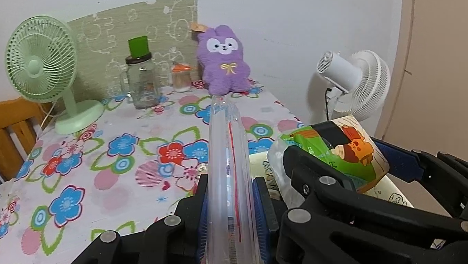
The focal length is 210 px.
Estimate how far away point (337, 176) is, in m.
0.078
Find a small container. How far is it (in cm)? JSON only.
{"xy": [142, 88], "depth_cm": 50.2}
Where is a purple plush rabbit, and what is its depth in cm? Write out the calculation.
Location: (226, 72)
Edge pixels: (202, 66), (242, 55)
Size in pixels = √((242 − 202)² + (66 − 55)²) = 41 px
Real size ≈ 11.6 cm
Depth = focal length × real size / size in pixels = 210 × 11.6 / 41 = 59.4 cm
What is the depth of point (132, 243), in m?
0.066
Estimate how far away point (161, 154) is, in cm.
37.9
